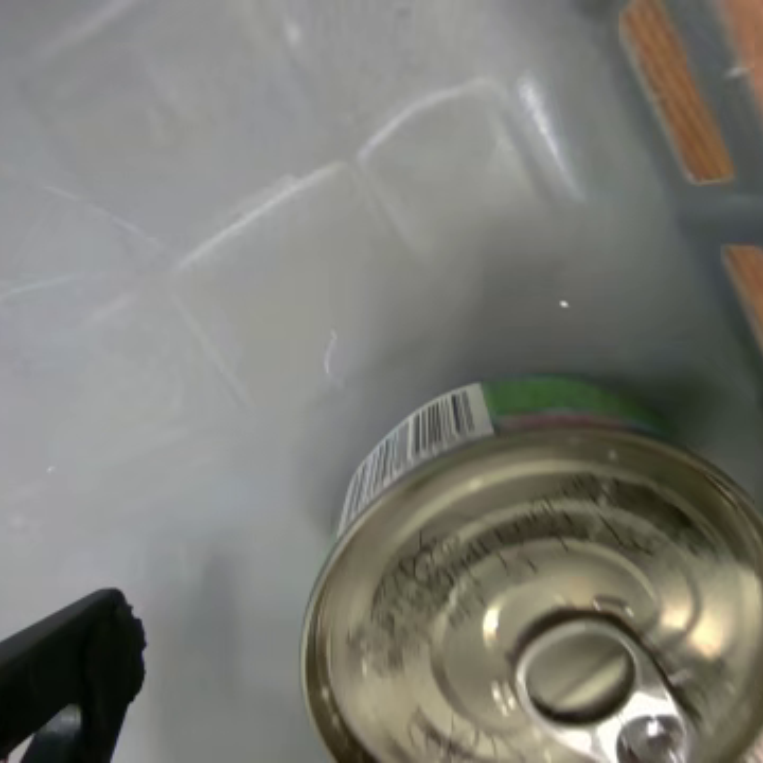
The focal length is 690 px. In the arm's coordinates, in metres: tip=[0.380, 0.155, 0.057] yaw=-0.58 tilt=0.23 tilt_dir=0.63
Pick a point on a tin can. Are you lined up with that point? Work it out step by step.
Tin can: at (552, 622)
Spot straight below the gripper: (474, 603)
Gap right in the image ≈ 0.011 m
Gap up in the image ≈ -0.002 m
Image right, in the arm's axes = (cos(yaw), sin(yaw)) = (cos(-0.58), sin(-0.58)) = (0.836, -0.548)
Image up, in the arm's axes = (-sin(yaw), cos(yaw)) = (0.548, 0.836)
Move = gap right * image right + gap up * image up = 0.011 * (0.836, -0.548) + (-0.002) * (0.548, 0.836) = (0.008, -0.008) m
Target = tip + move = (0.380, 0.155) + (0.008, -0.008) = (0.388, 0.147) m
Distance to move = sqrt(0.008^2 + (-0.008)^2) = 0.011 m
Lined up (within 0.02 m)? 0.011 < 0.02, so yes
